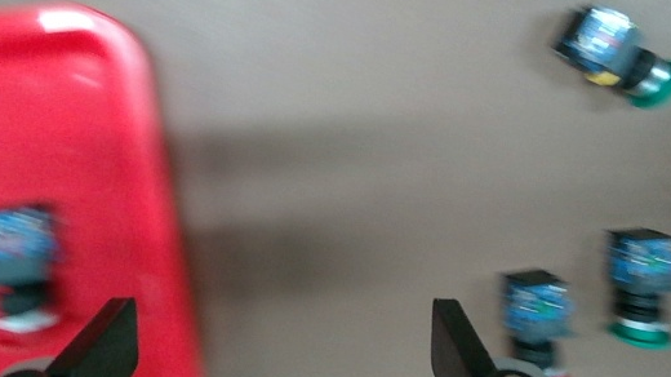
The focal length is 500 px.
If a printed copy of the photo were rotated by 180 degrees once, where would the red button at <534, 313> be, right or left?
left
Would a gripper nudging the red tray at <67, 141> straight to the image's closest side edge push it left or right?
left
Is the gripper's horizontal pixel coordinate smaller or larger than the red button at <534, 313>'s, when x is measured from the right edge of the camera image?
larger
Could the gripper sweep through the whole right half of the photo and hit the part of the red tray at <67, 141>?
no
